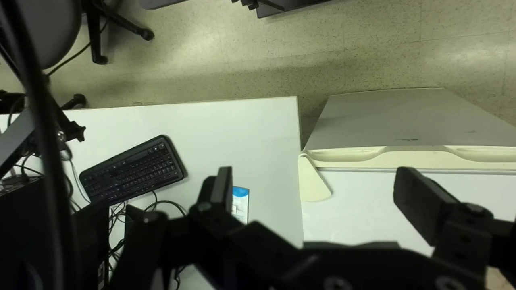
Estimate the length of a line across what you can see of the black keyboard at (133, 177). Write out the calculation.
Physical size ≈ 16.8 cm
Endpoints: (122, 152), (142, 194)
Apparent size = √((142 - 122)² + (194 - 152)²) = 47 px
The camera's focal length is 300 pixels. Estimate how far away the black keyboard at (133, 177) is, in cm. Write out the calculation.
Distance = focal length · physical size / apparent size = 300 · 16.8 / 47 = 107.2 cm
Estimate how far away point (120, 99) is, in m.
1.92
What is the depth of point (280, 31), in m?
1.46
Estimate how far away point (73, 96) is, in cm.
204.4
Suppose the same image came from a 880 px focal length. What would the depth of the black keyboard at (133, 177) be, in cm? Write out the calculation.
Distance = focal length · physical size / apparent size = 880 · 16.8 / 47 = 314.6 cm
